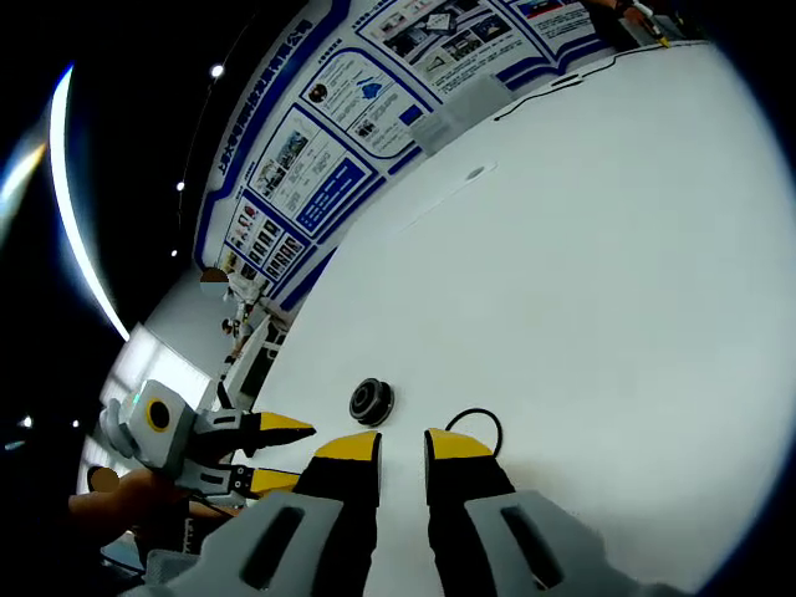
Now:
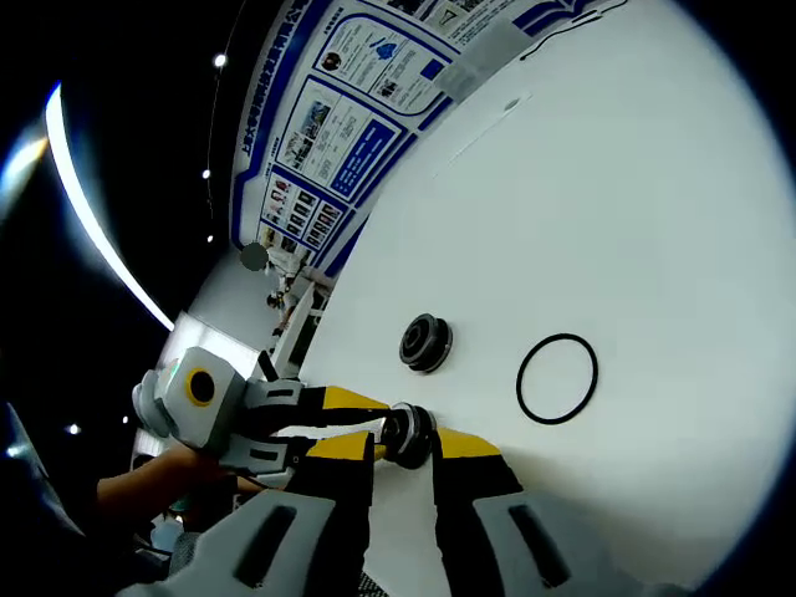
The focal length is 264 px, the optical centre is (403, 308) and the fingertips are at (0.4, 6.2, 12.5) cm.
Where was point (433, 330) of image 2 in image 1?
[378, 393]
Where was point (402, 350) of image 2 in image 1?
[351, 406]
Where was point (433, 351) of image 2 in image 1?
[378, 410]
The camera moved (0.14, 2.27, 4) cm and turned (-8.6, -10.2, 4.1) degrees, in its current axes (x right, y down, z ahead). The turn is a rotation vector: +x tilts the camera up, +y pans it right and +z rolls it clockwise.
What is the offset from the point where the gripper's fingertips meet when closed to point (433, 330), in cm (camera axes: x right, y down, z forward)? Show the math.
Match in image 1: (378, 393)
Lens distortion: too large to triangulate
Estimated depth ≈ 18.3 cm
Right of the camera = (x - centre x) · depth / focal length = (433 - 403) · 18.3 / 264 = 2.1 cm
Down from the camera = (y - centre y) · depth / focal length = (330 - 308) · 18.3 / 264 = 1.5 cm
Offset = (right, down, depth) - fingertips = (2.1, 1.5, 18.3) - (0.4, 6.2, 12.5) = (1.7, -4.7, 5.8) cm
Between the fingers? no
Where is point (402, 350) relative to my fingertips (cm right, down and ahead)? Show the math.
Match in image 1: (351, 406)
Lens distortion: too large to triangulate
Estimated depth ≈ 20.5 cm
Right of the camera = (x - centre x) · depth / focal length = (402 - 403) · 20.5 / 264 = -0.1 cm
Down from the camera = (y - centre y) · depth / focal length = (350 - 308) · 20.5 / 264 = 3.3 cm
Offset = (right, down, depth) - fingertips = (-0.1, 3.3, 20.5) - (0.4, 6.2, 12.5) = (-0.5, -2.9, 8.0) cm
Between the fingers? no
